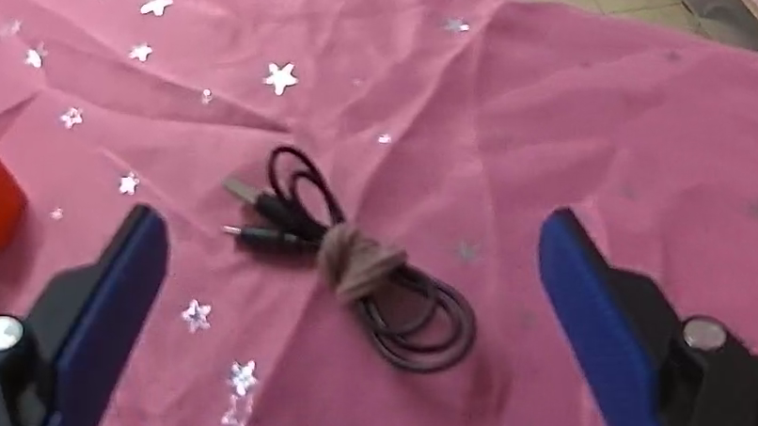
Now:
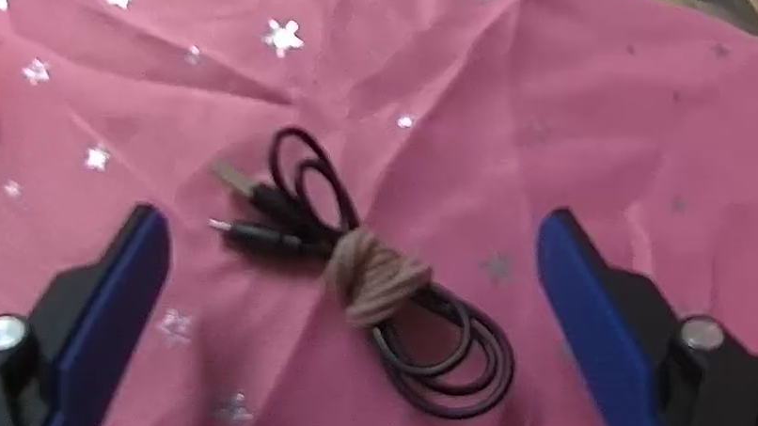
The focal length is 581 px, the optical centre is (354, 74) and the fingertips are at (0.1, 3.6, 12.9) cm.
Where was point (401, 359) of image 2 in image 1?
[380, 325]
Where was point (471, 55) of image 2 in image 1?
[442, 81]
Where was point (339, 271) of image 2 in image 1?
[327, 258]
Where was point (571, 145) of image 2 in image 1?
[530, 149]
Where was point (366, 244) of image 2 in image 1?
[348, 234]
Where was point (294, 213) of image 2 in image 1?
[290, 214]
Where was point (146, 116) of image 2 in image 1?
[167, 148]
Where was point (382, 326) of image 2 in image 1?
[365, 301]
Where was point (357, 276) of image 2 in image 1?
[343, 262]
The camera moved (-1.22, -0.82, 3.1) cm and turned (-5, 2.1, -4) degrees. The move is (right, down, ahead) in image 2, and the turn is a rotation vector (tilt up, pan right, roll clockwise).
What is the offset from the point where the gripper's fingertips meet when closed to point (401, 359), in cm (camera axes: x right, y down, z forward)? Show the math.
Same point in image 1: (380, 325)
Lens distortion: large, but it has little effect on this depth
With the camera's turn undone = (380, 325) rotated by (5, -2.1, 4) degrees = (343, 267)
Parallax in y = 267 - 359 = -92 px
Pixels from centre = 267 - 74 = 193 px
Depth = (focal length * move down - pixels from centre * move ahead) / parallax = (581 * (-0.82) - 193 * 3.1) / (-92) = (-476.42 - 598.3) / (-92) = -1074.72 / (-92) = 11.7 cm
Right of the camera: about 1.0 cm
Down from the camera: about 6.4 cm
From the fingertips = (right, down, depth) - fingertips = (1.0, 6.4, 11.7) - (0.1, 3.6, 12.9) = (0.9, 2.8, -1.2) cm
Is that point where the fingertips would close? no
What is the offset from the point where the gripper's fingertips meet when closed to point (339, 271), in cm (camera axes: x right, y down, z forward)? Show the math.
Same point in image 1: (327, 258)
Lens distortion: small
With the camera's turn undone = (327, 258) rotated by (5, -2.1, 4) degrees = (296, 201)
Parallax in y = 201 - 271 = -70 px
Pixels from centre = 201 - 74 = 127 px
Depth = (focal length * move down - pixels from centre * move ahead) / parallax = (581 * (-0.82) - 127 * 3.1) / (-70) = (-476.42 - 393.7) / (-70) = -870.12 / (-70) = 12.4 cm
Right of the camera: about -0.3 cm
Down from the camera: about 4.4 cm
From the fingertips = (right, down, depth) - fingertips = (-0.3, 4.4, 12.4) - (0.1, 3.6, 12.9) = (-0.4, 0.8, -0.5) cm
Is that point where the fingertips would close? yes
